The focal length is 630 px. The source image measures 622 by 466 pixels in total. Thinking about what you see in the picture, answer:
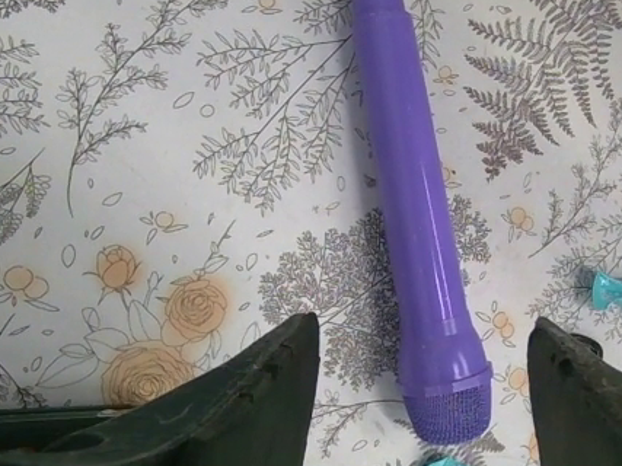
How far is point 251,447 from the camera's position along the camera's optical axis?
97 mm

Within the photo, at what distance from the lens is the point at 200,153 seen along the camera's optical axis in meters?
0.31

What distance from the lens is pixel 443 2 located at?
13.35 inches

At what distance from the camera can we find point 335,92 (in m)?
0.33

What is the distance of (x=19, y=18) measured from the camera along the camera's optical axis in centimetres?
29.6

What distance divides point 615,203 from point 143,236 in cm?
27.1

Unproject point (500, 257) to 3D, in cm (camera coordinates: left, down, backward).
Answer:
(-10.8, 1.4, -34.7)

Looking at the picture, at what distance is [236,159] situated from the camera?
31.5 centimetres

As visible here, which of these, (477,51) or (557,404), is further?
(477,51)

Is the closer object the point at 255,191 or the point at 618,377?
the point at 618,377

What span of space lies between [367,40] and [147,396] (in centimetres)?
19.7

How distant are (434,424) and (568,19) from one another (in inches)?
9.78

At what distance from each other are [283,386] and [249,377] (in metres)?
0.01

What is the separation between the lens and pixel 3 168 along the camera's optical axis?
11.58 inches

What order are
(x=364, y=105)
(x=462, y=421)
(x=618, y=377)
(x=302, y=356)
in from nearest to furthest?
(x=618, y=377), (x=302, y=356), (x=462, y=421), (x=364, y=105)

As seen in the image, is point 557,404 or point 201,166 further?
point 201,166

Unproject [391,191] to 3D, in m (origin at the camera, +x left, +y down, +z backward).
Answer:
(-0.040, -0.020, -0.305)

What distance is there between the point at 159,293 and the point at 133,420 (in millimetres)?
221

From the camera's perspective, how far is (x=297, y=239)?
321 millimetres

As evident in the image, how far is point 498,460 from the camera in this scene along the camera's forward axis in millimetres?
346

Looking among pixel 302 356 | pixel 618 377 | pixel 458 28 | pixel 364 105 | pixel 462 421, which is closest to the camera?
pixel 618 377

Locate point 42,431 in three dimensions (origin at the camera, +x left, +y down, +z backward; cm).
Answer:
(10.2, 7.8, -26.4)

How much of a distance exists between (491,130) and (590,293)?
118mm
